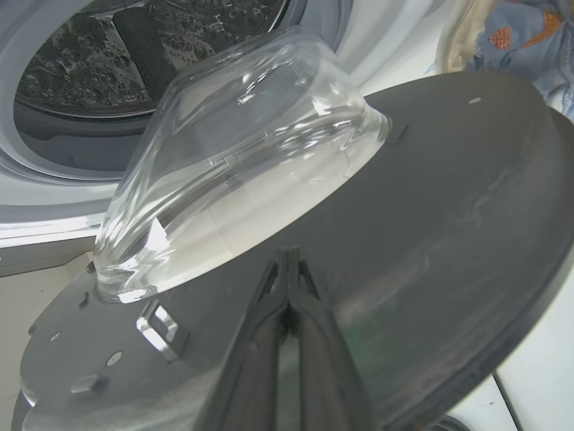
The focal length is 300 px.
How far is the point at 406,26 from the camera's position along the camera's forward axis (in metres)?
0.271

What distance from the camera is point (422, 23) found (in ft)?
0.891

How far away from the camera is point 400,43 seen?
0.982 feet

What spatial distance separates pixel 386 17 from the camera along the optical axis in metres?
0.252

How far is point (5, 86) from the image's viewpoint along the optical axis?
17.5 cm

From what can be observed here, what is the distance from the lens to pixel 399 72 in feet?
1.190

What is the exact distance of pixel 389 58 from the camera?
1.066ft

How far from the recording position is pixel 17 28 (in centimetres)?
14.3
